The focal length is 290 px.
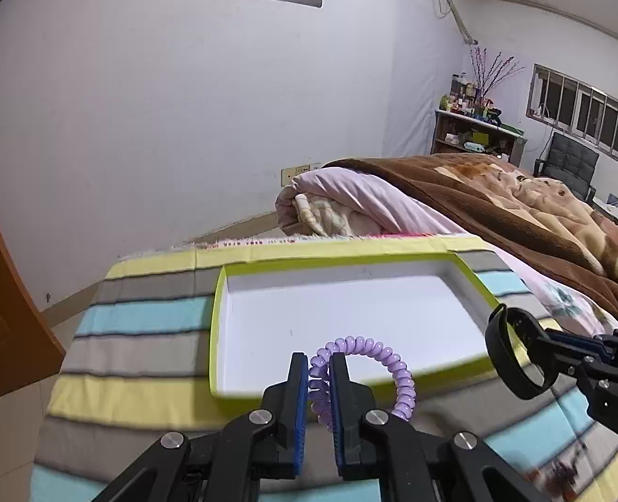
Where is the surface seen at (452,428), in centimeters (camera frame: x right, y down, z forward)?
(11.4, 13.7, 17.4)

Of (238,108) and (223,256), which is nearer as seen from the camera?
(223,256)

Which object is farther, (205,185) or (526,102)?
(526,102)

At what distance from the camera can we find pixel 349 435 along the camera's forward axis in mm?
68

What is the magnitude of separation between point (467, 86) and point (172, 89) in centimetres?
239.9

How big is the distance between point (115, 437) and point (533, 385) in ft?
0.97

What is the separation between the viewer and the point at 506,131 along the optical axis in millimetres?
1712

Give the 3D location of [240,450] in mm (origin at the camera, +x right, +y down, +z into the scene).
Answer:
(-18, 50, 58)

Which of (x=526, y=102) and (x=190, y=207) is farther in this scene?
(x=526, y=102)

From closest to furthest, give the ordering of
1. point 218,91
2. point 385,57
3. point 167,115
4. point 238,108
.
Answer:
point 167,115 < point 218,91 < point 238,108 < point 385,57

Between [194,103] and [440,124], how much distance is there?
200.5 cm

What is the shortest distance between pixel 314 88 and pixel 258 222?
2.471ft

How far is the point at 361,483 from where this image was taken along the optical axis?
14.3 cm

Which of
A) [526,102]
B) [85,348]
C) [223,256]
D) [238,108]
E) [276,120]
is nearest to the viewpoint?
[85,348]

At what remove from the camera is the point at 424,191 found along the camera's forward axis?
0.62 meters

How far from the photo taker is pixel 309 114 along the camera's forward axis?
1356 millimetres

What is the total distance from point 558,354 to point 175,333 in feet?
1.04

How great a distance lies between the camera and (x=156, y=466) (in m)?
0.05

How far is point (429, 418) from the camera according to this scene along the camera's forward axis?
183 mm

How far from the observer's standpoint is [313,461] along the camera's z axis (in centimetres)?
15.8

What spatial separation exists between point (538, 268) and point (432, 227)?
27.0 cm

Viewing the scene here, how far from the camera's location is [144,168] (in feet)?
3.18

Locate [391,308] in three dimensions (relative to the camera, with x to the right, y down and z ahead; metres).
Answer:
(0.088, 0.060, 0.290)
